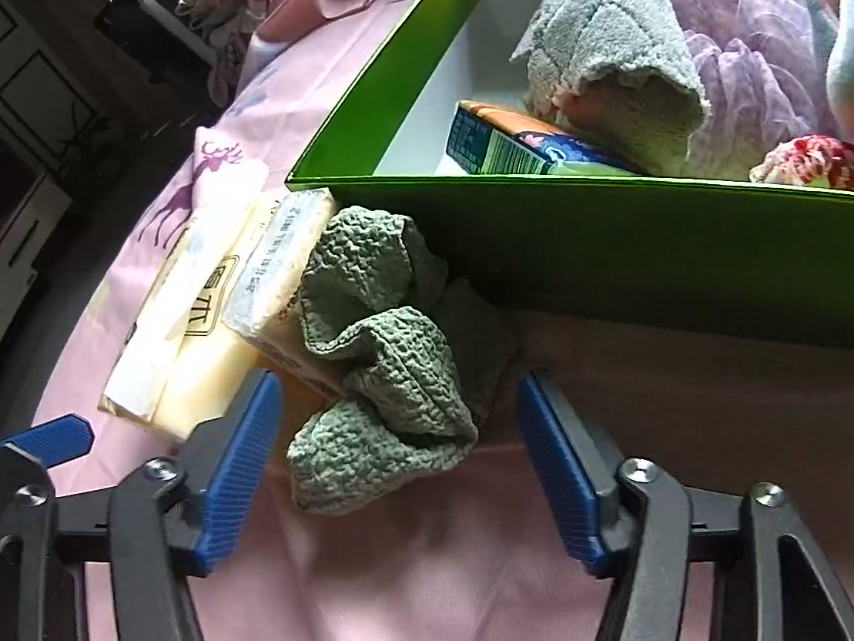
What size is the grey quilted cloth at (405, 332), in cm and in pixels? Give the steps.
Real size ≈ 7.2 cm
Edge pixels: (394, 487), (414, 225)
Size in the image = sqrt((414 - 394)^2 + (487 - 225)^2) = 263 px
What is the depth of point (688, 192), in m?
0.090
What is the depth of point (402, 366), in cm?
11.4
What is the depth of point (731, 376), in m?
0.119
